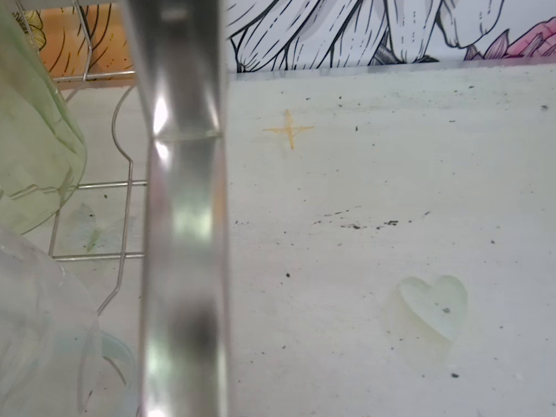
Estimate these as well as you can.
In the real scene, the spot at (250, 26) and the spot at (345, 68) are separated by 9.0cm, point to point.
From where the picture was taken, the spot at (352, 291) is about 21.2cm away.
The camera is separated from the spot at (552, 292) by 22.5cm.
The camera depth at the spot at (541, 6) is 32.4cm.
The range offset of the spot at (345, 68) beyond the spot at (367, 214) is 9.8cm.
